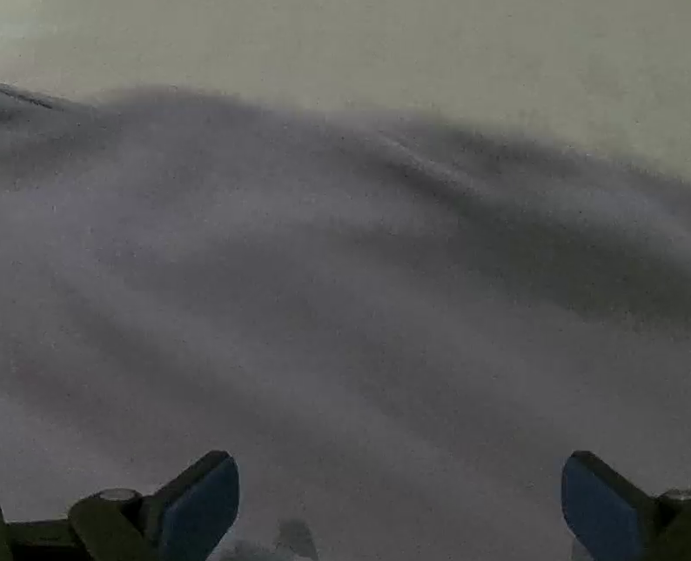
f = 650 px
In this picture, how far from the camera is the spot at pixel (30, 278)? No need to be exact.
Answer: around 10 inches
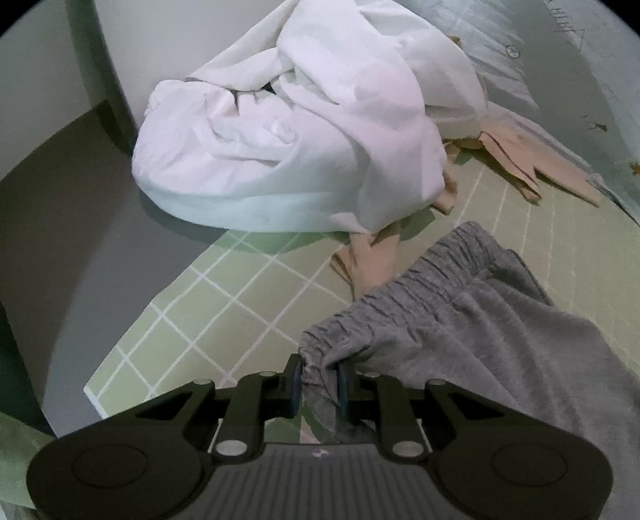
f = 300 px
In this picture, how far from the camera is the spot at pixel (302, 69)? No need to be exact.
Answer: around 10 inches
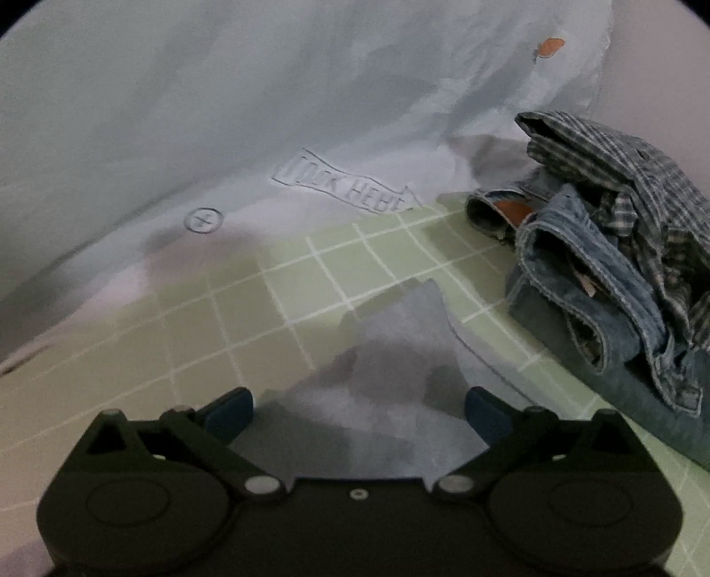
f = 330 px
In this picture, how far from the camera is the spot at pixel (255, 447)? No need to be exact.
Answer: around 5 inches
